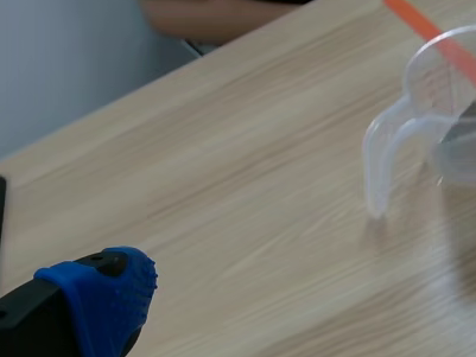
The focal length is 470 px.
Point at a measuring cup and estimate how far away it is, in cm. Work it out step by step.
Position in the image: (471, 61)
Endpoints: (432, 39), (475, 184)
Size in pixels = √((475 - 432)² + (184 - 39)²) = 151 px
Actual size ≈ 11.2 cm
Distance from the camera = focal length · actual size / size in pixels = 470 · 11.2 / 151 = 34.9 cm
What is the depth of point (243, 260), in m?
0.390
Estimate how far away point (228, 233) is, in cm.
41.0
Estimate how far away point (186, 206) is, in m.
0.441
